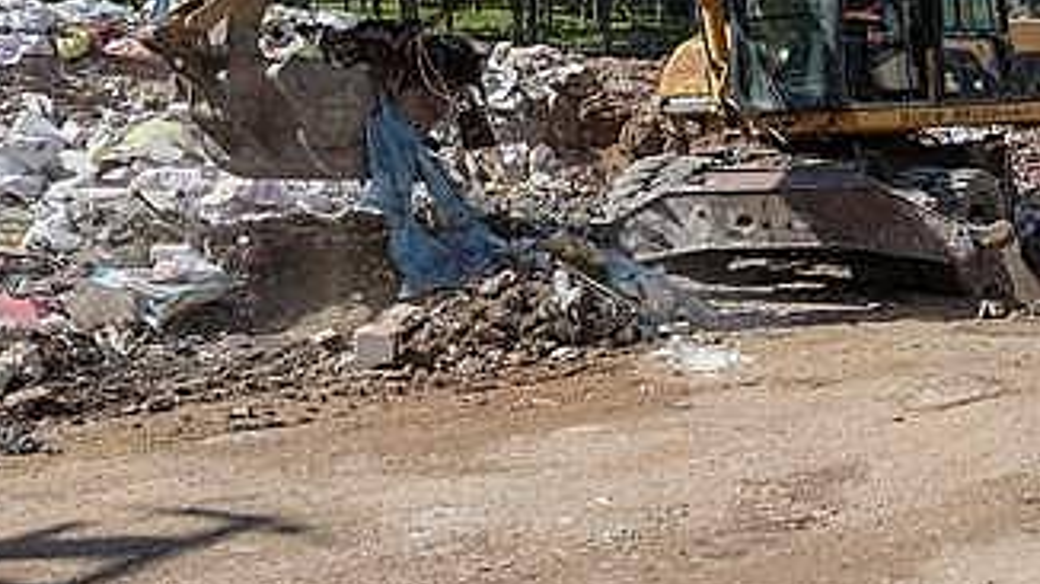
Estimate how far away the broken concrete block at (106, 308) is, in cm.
778.5
